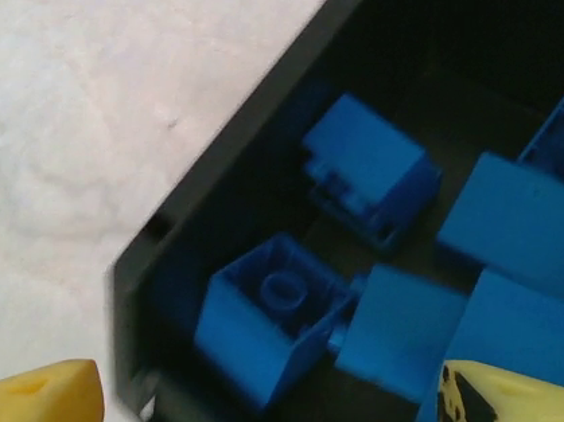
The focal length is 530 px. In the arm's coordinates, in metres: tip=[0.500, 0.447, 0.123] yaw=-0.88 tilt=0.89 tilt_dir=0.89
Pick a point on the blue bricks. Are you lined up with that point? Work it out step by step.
Blue bricks: at (275, 316)
Where the gripper would land if lowered straight down: (337, 401)
Gap right in the picture ~ -0.012 m
Gap up in the picture ~ 0.023 m
Picture right, in the arm's axes = (cos(yaw), sin(yaw)) = (cos(-0.88), sin(-0.88)) = (0.637, -0.771)
Picture up, in the arm's axes = (-sin(yaw), cos(yaw)) = (0.771, 0.637)
Move = gap right * picture right + gap up * picture up = -0.012 * (0.637, -0.771) + 0.023 * (0.771, 0.637) = (0.010, 0.024) m
Goal = tip + move = (0.500, 0.447) + (0.010, 0.024) = (0.510, 0.471) m
Distance to move = sqrt(0.010**2 + 0.024**2) = 0.026 m
Lined up (within 0.02 m)? 0.026 >= 0.02, so no
